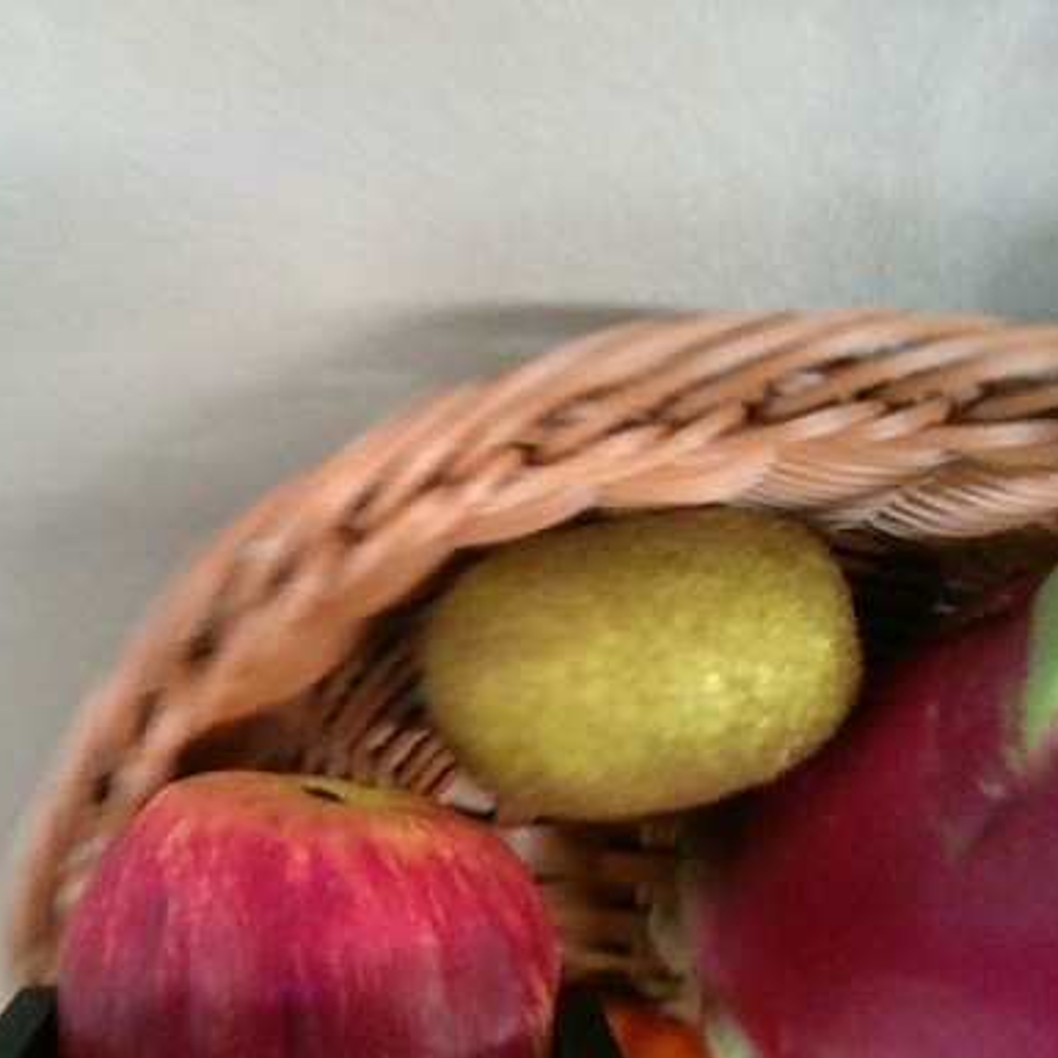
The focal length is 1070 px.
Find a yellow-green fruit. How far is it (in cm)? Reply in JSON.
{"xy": [646, 662], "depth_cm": 14.5}
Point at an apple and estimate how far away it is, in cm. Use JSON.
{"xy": [315, 965], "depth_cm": 12.9}
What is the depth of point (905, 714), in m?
0.15
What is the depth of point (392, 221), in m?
0.19
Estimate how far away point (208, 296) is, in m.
0.19
